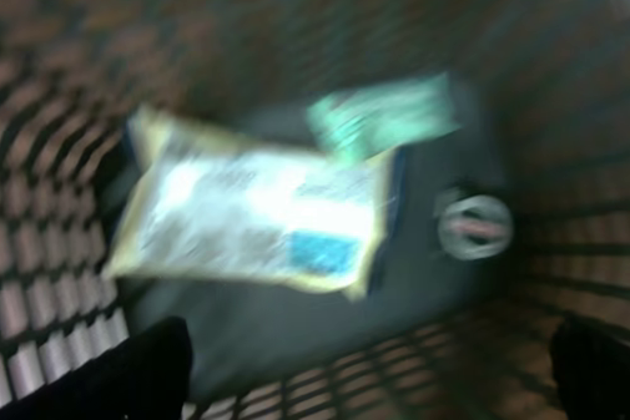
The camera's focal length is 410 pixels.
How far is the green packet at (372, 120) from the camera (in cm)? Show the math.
Physical span ≈ 14.3 cm
Edge pixels: (315, 134), (451, 103)
Apparent span = sqrt((451 - 315)^2 + (134 - 103)^2) = 139 px
Distance from the camera = focal length * physical span / apparent span = 410 * 14.3 / 139 = 42.2 cm
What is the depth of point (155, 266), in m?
0.322
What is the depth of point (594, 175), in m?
0.289
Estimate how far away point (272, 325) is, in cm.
35.3
